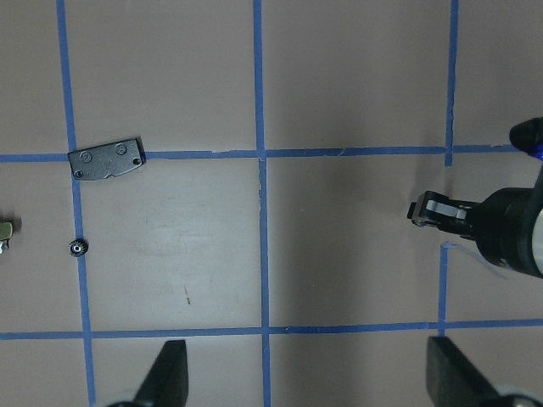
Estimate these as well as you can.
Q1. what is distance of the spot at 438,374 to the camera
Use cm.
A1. I'd estimate 13.4 cm.

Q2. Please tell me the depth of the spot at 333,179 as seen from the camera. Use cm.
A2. Close to 51.2 cm.

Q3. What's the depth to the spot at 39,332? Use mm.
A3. The depth is 530 mm.

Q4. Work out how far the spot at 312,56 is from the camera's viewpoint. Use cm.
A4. Depth: 49.1 cm.

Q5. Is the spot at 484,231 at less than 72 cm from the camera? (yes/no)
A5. yes

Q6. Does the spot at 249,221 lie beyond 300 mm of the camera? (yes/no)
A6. yes

